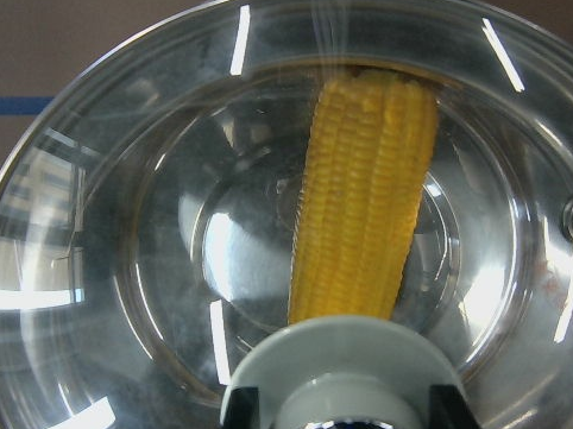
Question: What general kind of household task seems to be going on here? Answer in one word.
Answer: Cooking

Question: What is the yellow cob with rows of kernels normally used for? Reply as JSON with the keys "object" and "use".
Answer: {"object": "corn", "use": "eating as food"}

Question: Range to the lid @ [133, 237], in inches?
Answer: 9.4 in.

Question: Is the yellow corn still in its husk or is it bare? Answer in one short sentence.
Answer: The corn is bare, with its kernels showing.

